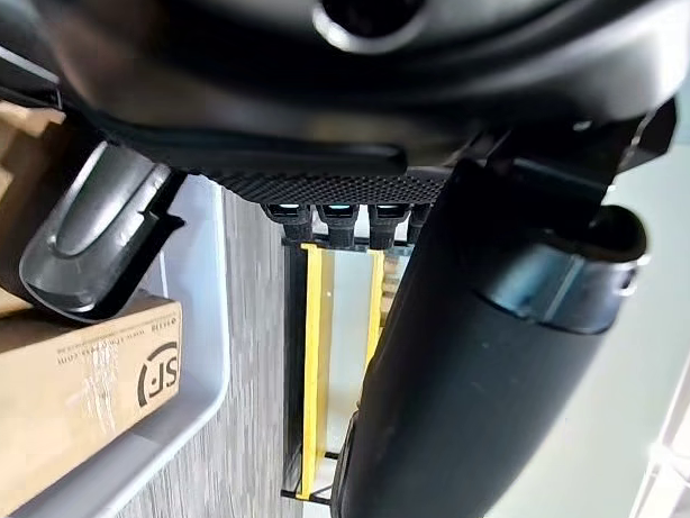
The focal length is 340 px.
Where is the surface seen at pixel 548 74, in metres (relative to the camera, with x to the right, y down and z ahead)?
(0.026, -0.023, 0.042)

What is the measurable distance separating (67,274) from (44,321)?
0.053 meters

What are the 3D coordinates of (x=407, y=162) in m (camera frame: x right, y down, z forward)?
(0.011, -0.017, 0.060)

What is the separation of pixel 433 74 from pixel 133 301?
0.494 m

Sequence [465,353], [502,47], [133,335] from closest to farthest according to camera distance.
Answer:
[502,47] < [465,353] < [133,335]

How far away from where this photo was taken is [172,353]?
477 millimetres

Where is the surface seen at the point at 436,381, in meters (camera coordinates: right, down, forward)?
(0.018, 0.025, 0.066)

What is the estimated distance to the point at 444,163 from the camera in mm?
61

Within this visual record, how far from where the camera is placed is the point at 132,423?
41.7 cm

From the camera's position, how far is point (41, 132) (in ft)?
1.063

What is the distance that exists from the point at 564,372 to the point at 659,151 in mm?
42

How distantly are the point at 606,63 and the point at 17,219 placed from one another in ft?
1.359

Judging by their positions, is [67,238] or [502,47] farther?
[67,238]

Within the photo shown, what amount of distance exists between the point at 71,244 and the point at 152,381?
20.5 cm

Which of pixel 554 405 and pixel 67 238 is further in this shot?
pixel 67 238

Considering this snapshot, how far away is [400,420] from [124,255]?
16.69 inches

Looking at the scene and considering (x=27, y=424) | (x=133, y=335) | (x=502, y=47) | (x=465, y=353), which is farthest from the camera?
(x=133, y=335)

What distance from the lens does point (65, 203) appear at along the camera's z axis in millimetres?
323

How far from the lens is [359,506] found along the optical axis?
0.084m

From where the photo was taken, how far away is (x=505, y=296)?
0.182 ft

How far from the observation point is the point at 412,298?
0.067 meters

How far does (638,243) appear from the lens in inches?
1.96

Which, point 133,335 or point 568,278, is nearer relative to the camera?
point 568,278
